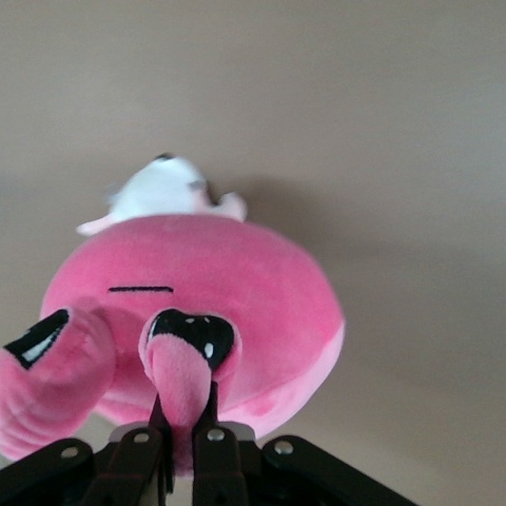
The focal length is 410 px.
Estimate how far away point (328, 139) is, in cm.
47.9
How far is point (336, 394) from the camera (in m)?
0.541
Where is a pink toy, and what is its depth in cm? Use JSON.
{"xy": [268, 322], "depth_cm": 19.4}
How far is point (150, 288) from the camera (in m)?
0.192
